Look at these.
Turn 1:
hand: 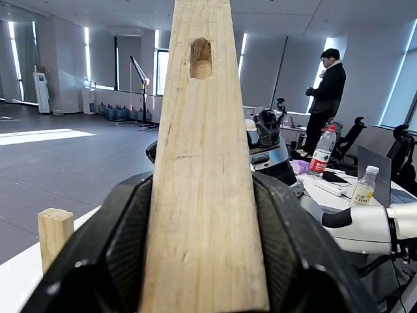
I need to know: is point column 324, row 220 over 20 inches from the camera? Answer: No
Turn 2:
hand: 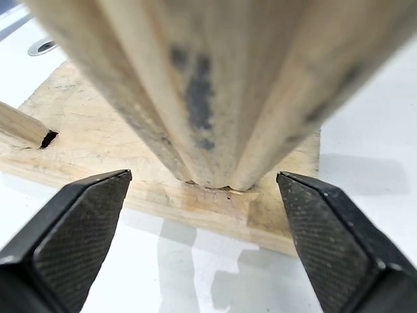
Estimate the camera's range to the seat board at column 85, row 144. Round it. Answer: 6 inches
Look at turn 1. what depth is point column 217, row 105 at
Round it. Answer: 4 inches
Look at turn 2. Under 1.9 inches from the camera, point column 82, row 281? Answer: No
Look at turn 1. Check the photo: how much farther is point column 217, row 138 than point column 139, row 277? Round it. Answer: 1 inch
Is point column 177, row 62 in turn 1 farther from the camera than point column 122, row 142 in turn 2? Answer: No
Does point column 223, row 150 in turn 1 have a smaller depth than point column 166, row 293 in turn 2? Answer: Yes
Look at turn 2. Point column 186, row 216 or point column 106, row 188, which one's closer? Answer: Point column 106, row 188
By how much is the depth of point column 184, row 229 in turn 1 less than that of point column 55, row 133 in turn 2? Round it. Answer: 3 inches
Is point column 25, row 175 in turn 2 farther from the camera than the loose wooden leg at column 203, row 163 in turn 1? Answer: Yes
